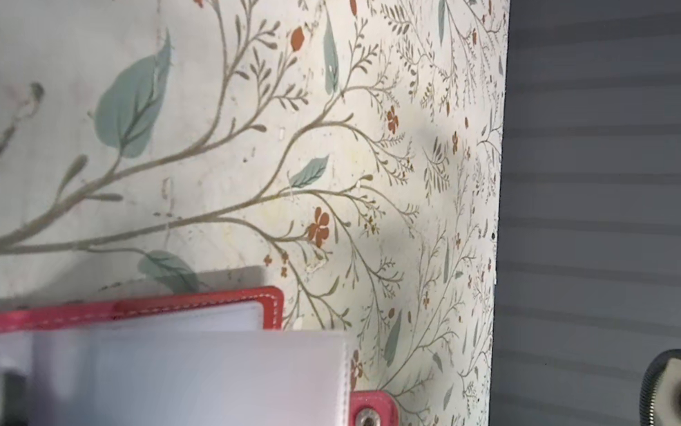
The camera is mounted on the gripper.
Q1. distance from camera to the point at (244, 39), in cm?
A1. around 15.4 cm

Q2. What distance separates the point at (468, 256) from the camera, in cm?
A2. around 43.2 cm

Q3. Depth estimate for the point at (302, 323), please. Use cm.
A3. around 18.9 cm

